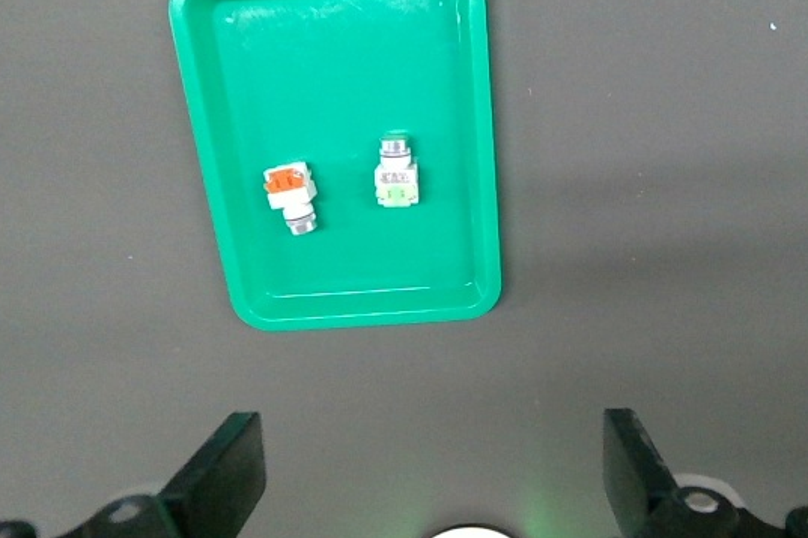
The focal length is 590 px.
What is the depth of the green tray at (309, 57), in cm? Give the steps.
Real size ≈ 26.3 cm
Edges: (199, 153), (492, 132)
Apparent size = √((492 - 199)² + (153 - 132)²) = 294 px
Distance = focal length × real size / apparent size = 590 × 26.3 / 294 = 52.8 cm
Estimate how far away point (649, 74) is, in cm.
52.8
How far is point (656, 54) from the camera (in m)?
0.522
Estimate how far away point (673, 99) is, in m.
0.535
